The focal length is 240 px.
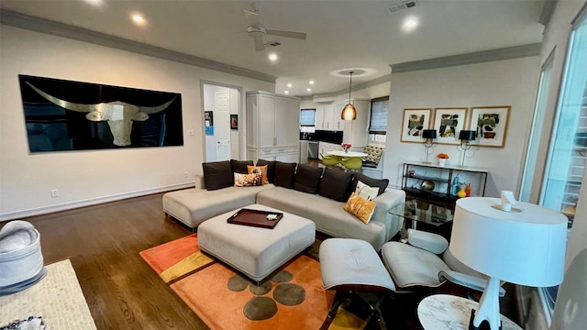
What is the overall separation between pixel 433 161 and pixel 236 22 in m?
4.47

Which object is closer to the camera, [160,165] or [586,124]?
[586,124]

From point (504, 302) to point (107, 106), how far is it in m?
5.85

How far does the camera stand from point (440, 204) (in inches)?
171

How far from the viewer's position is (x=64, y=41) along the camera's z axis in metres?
3.53

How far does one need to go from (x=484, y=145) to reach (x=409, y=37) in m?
2.52

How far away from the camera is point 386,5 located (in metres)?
2.69

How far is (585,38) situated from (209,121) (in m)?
7.15

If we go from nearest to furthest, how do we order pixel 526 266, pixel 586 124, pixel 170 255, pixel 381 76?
pixel 526 266
pixel 586 124
pixel 170 255
pixel 381 76

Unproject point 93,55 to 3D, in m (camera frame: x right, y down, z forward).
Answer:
(-3.23, -1.76, 3.80)

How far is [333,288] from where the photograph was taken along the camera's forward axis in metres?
1.69

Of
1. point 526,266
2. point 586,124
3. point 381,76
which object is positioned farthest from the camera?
point 381,76

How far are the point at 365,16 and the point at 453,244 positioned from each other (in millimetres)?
2924

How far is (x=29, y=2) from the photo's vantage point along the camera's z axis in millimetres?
2828

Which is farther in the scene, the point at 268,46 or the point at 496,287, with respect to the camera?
the point at 268,46

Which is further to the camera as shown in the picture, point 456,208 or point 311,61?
point 311,61

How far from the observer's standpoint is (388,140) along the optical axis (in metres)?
5.42

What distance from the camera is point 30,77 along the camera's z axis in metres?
3.33

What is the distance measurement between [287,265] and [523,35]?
4.63m

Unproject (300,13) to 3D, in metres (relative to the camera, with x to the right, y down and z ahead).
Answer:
(0.09, -1.88, 2.92)

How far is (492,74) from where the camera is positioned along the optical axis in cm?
418

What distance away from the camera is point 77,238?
9.67 feet

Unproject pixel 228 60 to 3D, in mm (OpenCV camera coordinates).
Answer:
(-1411, -2271, 5152)
